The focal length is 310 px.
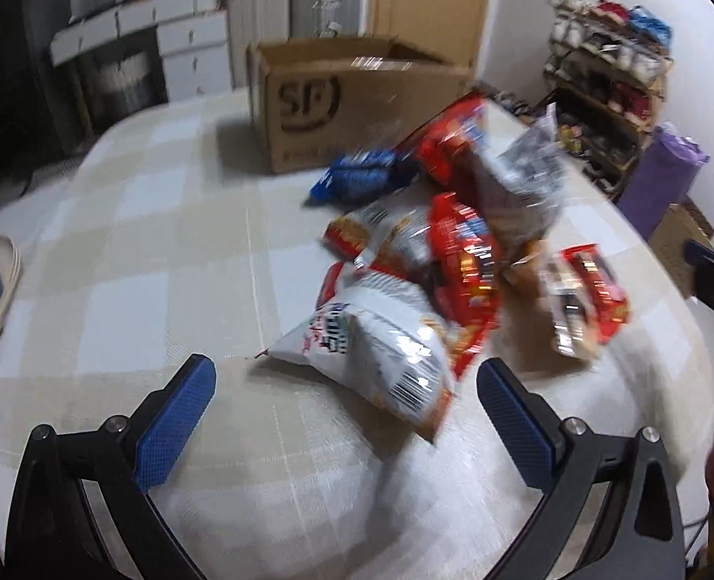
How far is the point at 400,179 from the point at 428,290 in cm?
10.5

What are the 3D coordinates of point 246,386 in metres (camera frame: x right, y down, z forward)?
(-0.065, 0.058, 0.173)

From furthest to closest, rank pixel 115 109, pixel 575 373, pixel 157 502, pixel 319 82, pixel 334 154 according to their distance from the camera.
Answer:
pixel 115 109, pixel 334 154, pixel 319 82, pixel 575 373, pixel 157 502

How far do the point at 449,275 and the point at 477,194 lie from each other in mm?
63

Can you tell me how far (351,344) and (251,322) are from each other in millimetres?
81

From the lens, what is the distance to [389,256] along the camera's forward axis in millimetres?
207

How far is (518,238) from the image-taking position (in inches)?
7.40

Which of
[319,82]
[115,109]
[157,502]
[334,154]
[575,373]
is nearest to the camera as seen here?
[157,502]

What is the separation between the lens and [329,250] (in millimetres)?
244

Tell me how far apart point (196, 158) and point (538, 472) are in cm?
41.6

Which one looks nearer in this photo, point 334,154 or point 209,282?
point 209,282

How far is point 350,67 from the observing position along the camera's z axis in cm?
22.5

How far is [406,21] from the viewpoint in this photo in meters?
1.656

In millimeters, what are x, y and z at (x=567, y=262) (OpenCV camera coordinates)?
(150, -17, 188)

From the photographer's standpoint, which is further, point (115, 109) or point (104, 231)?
point (115, 109)

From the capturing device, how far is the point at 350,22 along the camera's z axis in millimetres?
1185

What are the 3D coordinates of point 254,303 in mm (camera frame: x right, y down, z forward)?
(-71, 10, 210)

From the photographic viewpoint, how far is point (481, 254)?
6.75 inches

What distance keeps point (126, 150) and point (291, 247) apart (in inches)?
14.27

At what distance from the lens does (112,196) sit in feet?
0.912

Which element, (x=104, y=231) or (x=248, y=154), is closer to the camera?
(x=104, y=231)

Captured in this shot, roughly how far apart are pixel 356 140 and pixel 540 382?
269 mm

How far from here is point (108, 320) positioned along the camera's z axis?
0.612 feet
